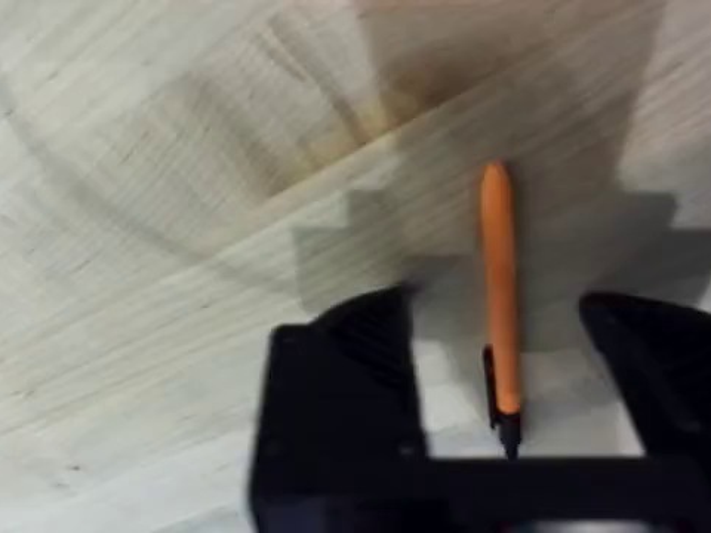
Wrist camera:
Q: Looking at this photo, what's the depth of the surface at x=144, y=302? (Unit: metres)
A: 0.214 m
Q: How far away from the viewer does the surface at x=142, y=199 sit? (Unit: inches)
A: 7.5 in
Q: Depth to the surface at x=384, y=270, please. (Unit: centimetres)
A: 20.1 cm
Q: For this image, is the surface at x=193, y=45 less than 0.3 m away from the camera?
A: Yep
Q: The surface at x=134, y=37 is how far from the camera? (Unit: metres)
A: 0.161 m
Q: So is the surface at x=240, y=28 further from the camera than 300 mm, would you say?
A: Nope
